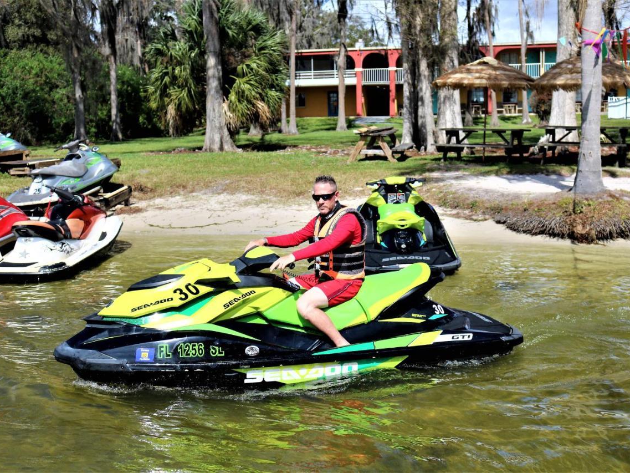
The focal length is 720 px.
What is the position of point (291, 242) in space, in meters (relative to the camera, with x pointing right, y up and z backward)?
(-0.20, -0.05, -6.18)

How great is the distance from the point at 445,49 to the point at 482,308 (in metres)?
14.8

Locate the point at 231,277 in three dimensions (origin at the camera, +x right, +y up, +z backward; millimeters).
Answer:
(-641, -316, -5558)

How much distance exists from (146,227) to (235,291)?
922 cm

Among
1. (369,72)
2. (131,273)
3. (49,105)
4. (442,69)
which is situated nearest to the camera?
(131,273)

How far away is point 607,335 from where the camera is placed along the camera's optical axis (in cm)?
709

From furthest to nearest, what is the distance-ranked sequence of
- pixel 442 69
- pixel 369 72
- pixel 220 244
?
pixel 369 72, pixel 442 69, pixel 220 244

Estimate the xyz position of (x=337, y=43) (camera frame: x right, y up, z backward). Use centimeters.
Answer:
(218, 1853, -6911)

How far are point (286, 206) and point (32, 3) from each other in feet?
101

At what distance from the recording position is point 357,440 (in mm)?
4931

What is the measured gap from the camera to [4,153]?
18.9 meters

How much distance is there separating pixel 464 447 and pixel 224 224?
32.5 feet

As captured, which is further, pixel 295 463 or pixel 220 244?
pixel 220 244

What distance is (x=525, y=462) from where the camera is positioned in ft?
15.1

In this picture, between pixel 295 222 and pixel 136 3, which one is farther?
pixel 136 3

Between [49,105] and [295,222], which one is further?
[49,105]

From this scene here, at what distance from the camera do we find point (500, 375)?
6.09 meters

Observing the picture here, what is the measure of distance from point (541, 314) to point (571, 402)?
8.05ft

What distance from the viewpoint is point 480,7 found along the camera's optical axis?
38.5 m

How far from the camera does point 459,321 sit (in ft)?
20.6

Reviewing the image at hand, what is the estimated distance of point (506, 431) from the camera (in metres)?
5.02

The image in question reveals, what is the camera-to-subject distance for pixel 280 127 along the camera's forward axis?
4265 cm

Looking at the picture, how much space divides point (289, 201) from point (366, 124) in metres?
29.3
